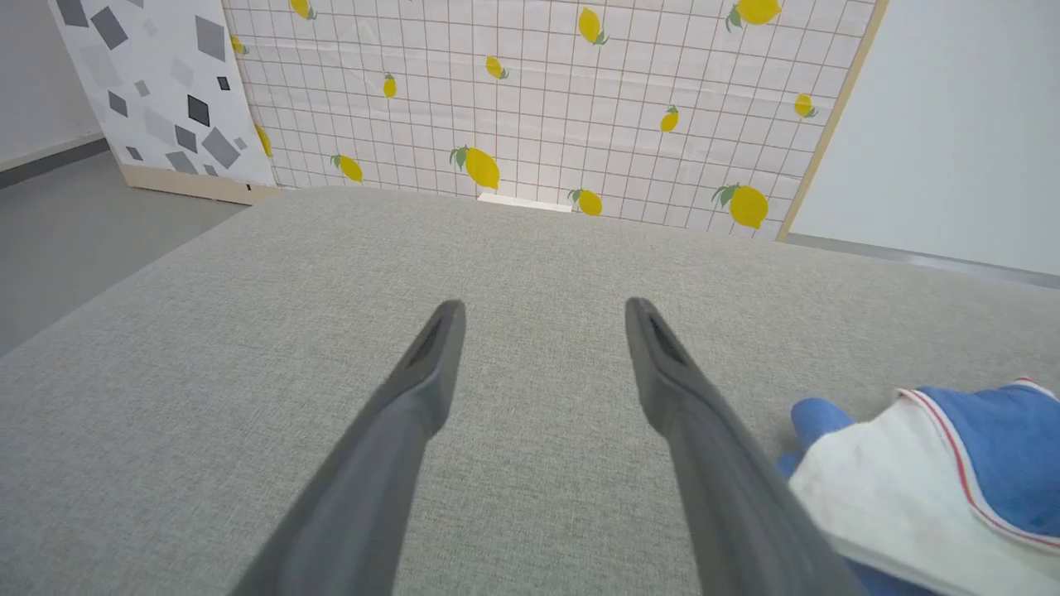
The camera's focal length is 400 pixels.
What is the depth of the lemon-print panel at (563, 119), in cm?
86.8
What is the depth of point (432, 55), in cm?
80.6
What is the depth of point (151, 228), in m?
1.026
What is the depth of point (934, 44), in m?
0.743
